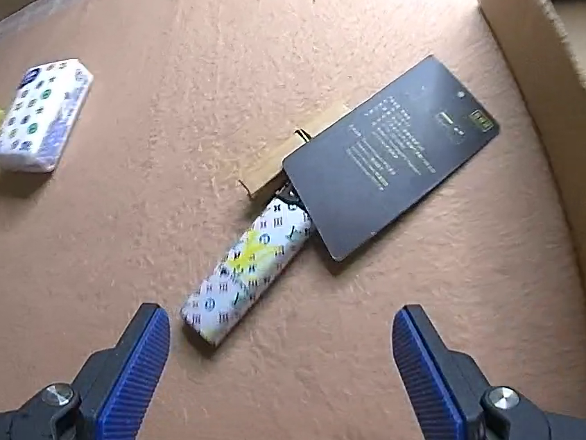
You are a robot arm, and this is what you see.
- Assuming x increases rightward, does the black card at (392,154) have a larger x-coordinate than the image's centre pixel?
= yes
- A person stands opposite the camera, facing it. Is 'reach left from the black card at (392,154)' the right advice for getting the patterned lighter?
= no
